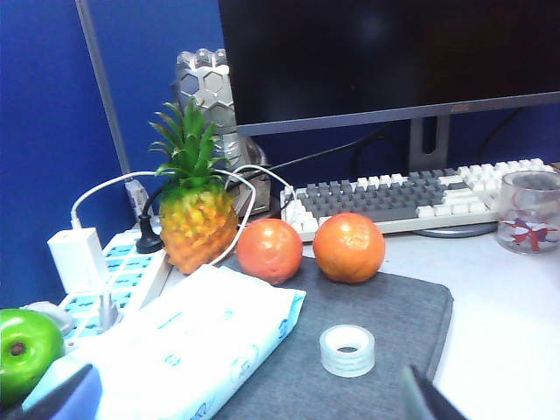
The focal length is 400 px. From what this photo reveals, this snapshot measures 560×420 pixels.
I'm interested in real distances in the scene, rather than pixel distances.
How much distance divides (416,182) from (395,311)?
29.6 centimetres

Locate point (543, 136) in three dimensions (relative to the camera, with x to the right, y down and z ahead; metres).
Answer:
(0.453, -0.131, 0.705)

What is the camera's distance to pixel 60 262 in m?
0.46

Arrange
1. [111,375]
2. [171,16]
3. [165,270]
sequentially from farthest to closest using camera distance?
[171,16]
[165,270]
[111,375]

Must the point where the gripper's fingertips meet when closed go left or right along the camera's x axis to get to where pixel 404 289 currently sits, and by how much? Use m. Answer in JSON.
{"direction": "right", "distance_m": 0.136}

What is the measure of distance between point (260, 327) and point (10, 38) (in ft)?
1.42

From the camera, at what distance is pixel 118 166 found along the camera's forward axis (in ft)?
2.35

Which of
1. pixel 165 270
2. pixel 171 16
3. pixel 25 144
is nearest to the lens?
pixel 25 144

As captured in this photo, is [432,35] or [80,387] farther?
[432,35]

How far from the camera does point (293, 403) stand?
31.0 centimetres

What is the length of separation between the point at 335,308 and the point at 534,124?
0.54 m

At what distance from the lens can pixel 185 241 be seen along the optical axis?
0.51 m

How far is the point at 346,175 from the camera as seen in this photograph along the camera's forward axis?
73.8cm

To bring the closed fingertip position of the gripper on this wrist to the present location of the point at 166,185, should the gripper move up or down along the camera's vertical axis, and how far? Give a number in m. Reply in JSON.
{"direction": "up", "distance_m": 0.071}

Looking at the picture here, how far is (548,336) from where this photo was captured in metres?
0.38

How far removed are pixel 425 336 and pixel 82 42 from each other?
2.110 ft

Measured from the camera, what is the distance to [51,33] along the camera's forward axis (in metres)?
0.54

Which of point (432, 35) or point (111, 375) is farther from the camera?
point (432, 35)

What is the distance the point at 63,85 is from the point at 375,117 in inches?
17.23

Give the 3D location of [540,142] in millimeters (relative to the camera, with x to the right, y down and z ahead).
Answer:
(449, -122, 709)

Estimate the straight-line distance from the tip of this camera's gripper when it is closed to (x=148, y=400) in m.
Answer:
0.21

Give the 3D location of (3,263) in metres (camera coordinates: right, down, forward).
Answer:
(-0.295, 0.055, 0.415)

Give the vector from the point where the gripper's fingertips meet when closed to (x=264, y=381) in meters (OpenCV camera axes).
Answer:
(-0.010, 0.105, 0.239)

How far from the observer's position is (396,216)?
0.57 m

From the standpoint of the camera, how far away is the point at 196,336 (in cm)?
33.0

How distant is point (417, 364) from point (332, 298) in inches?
4.59
